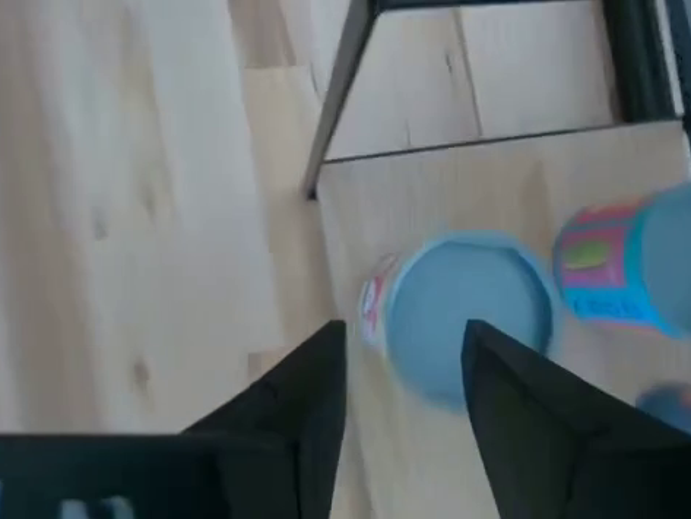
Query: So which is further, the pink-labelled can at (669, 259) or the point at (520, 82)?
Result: point at (520, 82)
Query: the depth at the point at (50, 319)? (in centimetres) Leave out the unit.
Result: 23.3
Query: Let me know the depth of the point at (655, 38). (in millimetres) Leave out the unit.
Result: 277
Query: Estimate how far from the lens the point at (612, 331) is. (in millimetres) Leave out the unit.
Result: 230
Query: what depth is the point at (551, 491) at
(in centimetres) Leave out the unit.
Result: 6.6
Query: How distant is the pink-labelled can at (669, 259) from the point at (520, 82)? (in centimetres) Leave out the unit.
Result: 14.8
